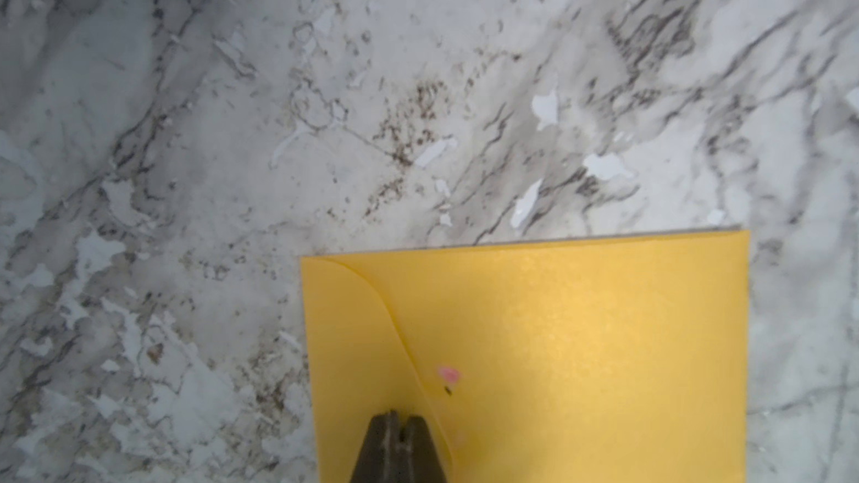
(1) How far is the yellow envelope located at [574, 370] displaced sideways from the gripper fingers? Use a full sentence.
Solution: Taken left-right from the claw, the yellow envelope located at [574, 370] is located 4.3 centimeters to the right.
